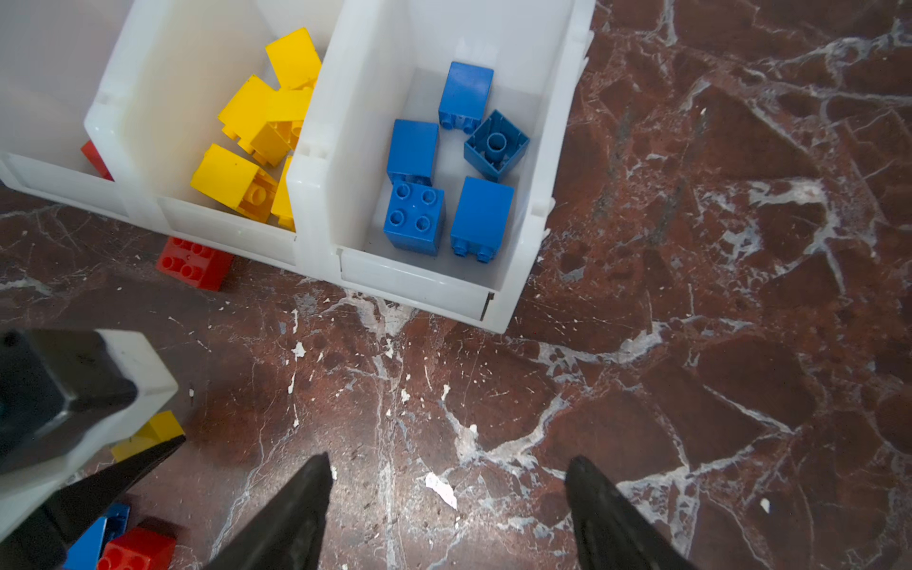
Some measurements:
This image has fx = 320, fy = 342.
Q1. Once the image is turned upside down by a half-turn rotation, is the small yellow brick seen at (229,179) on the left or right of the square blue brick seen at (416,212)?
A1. right

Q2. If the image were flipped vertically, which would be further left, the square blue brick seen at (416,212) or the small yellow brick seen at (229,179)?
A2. the small yellow brick

